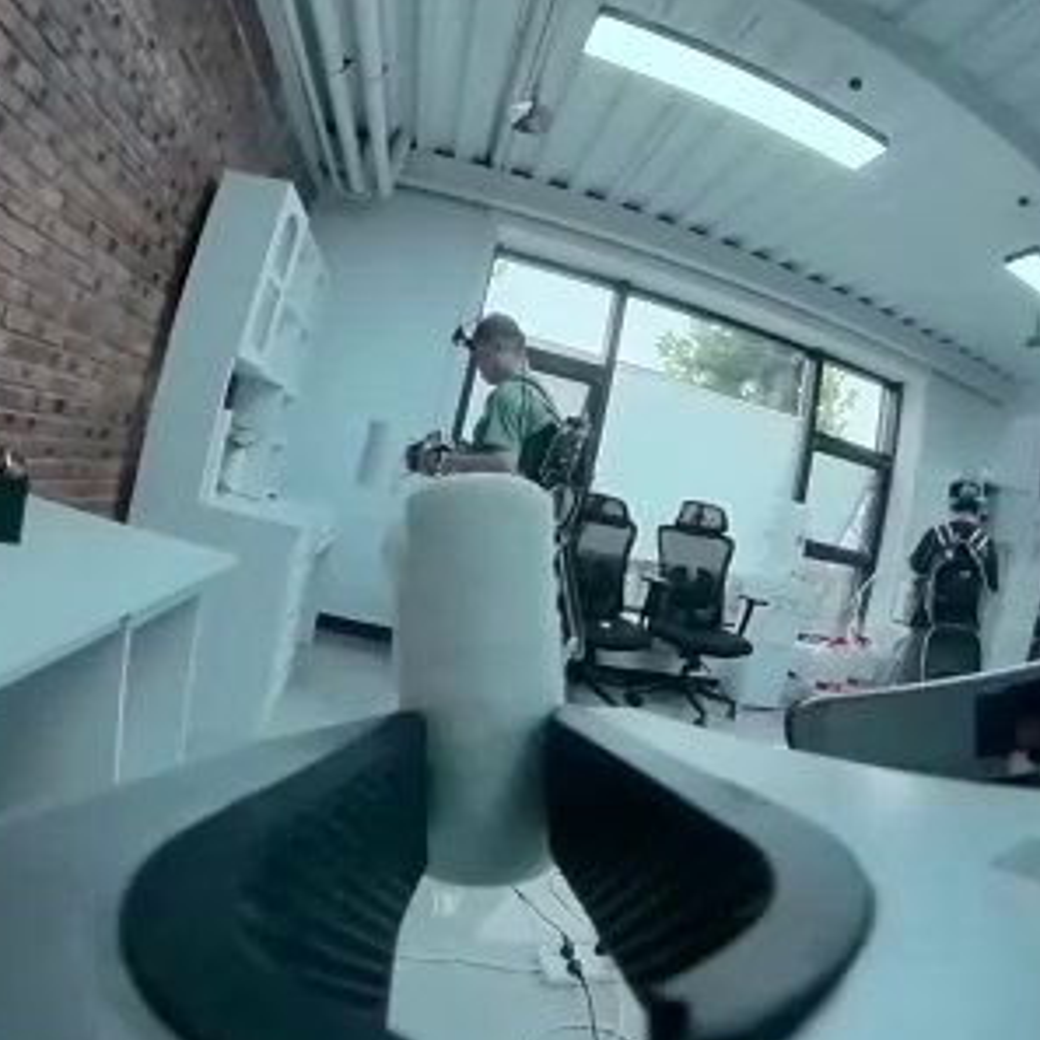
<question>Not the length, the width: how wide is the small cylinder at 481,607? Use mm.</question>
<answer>About 34 millimeters.</answer>
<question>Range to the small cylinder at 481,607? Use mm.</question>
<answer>About 102 millimeters.</answer>
